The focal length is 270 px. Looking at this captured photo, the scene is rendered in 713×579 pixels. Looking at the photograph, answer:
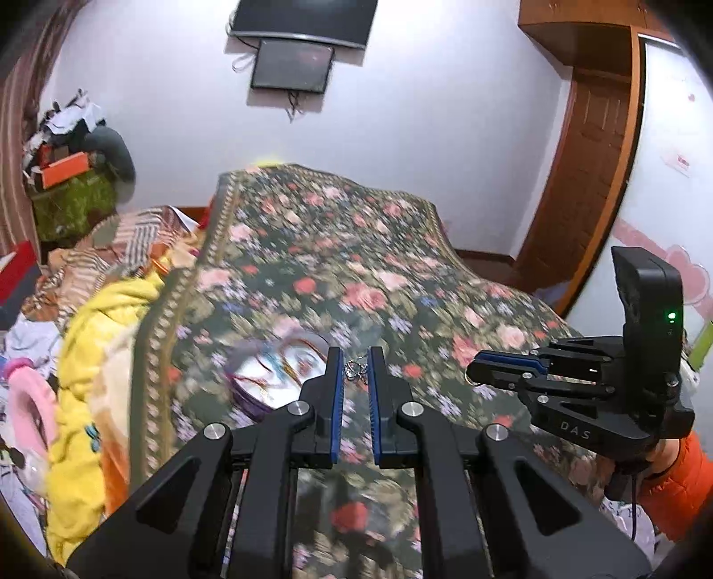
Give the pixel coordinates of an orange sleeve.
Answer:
[677, 485]

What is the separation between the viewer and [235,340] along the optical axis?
0.890 feet

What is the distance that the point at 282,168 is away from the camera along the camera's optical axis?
0.788 meters

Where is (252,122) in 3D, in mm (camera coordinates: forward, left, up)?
(1211, 568, 890)

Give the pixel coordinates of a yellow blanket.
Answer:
[98,356]

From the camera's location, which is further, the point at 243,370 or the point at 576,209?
the point at 576,209

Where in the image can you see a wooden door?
[588, 178]

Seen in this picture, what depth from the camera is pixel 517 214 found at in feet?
6.662

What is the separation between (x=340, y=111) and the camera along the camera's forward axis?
51.22 inches

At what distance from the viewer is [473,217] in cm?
195.7

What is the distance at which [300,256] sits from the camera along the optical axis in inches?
22.00

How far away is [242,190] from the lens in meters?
0.641

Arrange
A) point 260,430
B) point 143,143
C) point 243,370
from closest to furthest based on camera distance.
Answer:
point 260,430, point 243,370, point 143,143

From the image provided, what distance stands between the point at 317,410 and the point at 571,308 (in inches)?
61.07

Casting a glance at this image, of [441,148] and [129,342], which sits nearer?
[129,342]

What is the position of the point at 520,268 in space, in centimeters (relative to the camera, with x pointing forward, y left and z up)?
(212.6, -144.2, 16.2)

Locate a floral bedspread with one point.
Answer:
(401, 267)

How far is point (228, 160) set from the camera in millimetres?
1293

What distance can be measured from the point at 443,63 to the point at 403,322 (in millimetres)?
1735

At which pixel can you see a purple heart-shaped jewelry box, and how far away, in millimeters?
(267, 374), 228 millimeters

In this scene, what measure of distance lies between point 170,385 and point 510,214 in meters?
2.446

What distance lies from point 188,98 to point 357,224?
1265 mm
